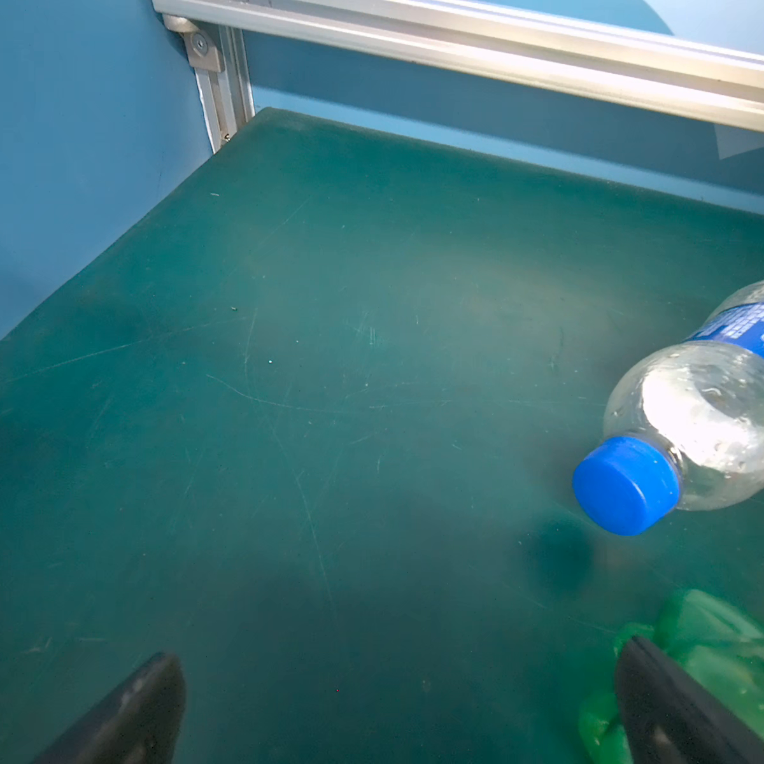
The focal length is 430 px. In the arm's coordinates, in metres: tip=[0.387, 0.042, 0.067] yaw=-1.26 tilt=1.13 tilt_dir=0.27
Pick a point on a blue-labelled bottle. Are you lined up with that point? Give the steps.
Blue-labelled bottle: pixel (735, 395)
Spot straight below the gripper: (374, 699)
Gap right in the picture ~ 0.125 m
Gap up in the picture ~ 0.081 m
Picture right, in the arm's axes = (cos(yaw), sin(yaw)) = (cos(-1.26), sin(-1.26)) = (0.306, -0.952)
Picture up, in the arm's axes = (-sin(yaw), cos(yaw)) = (0.952, 0.306)
Move = gap right * picture right + gap up * picture up = 0.125 * (0.306, -0.952) + 0.081 * (0.952, 0.306) = (0.115, -0.094) m
Goal = tip + move = (0.387, 0.042) + (0.115, -0.094) = (0.502, -0.052) m
Length of the move = sqrt(0.115**2 + (-0.094)**2) = 0.149 m
Lined up (within 0.02 m)? 0.149 >= 0.02, so no
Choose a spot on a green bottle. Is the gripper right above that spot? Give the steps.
Green bottle: pixel (748, 680)
Spot straight below the gripper: (374, 699)
Gap right in the picture ~ 0.091 m
Gap up in the picture ~ -0.002 m
Picture right, in the arm's axes = (cos(yaw), sin(yaw)) = (cos(-1.26), sin(-1.26)) = (0.306, -0.952)
Picture up, in the arm's axes = (-sin(yaw), cos(yaw)) = (0.952, 0.306)
Move = gap right * picture right + gap up * picture up = 0.091 * (0.306, -0.952) + (-0.002) * (0.952, 0.306) = (0.026, -0.087) m
Goal = tip + move = (0.387, 0.042) + (0.026, -0.087) = (0.413, -0.045) m
Length of the move = sqrt(0.026**2 + (-0.087)**2) = 0.091 m
Lined up (within 0.02 m)? 0.091 >= 0.02, so no
